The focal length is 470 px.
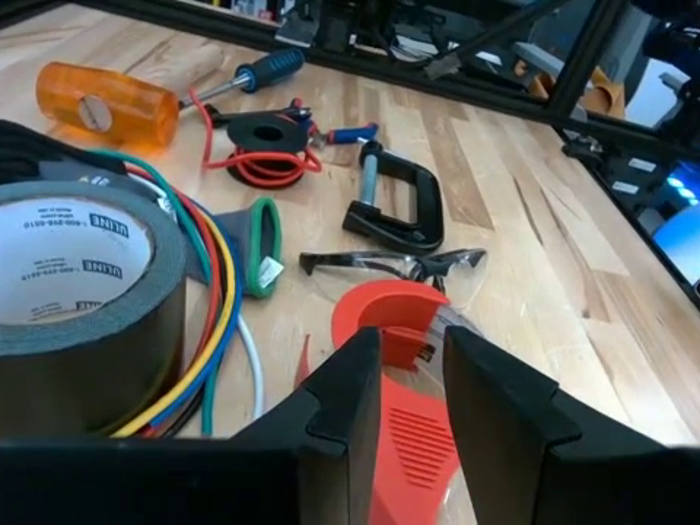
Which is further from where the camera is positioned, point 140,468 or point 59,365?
point 59,365

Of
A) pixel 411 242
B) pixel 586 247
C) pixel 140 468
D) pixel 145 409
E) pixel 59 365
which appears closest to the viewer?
pixel 140 468

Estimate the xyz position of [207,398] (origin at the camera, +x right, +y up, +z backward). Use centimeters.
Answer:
(-6.9, -6.7, -23.1)

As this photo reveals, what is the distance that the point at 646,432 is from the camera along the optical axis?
0.942 ft

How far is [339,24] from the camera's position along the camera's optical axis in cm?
67.3

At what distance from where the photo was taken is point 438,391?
0.273 meters

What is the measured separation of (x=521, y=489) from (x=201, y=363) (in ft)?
0.645

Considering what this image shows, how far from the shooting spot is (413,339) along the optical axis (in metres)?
0.262

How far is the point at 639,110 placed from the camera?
162.4cm

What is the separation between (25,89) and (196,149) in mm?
171

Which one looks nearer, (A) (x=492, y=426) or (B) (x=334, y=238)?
(A) (x=492, y=426)

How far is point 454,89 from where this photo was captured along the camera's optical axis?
716 millimetres

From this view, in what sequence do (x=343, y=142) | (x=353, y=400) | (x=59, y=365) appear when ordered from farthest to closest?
(x=343, y=142) > (x=59, y=365) > (x=353, y=400)

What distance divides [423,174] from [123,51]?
38.8cm

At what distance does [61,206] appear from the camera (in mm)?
215

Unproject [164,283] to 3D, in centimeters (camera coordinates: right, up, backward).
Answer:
(-7.4, -0.8, -18.9)

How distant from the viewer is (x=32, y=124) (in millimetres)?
393

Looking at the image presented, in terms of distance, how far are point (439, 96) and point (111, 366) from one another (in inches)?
25.74

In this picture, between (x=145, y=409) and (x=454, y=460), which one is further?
(x=145, y=409)

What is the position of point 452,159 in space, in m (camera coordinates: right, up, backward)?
(0.119, 0.118, -0.544)

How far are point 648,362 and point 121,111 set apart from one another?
44.5 centimetres

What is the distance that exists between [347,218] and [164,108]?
17.7 centimetres

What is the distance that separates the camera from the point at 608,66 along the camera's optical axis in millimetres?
1575
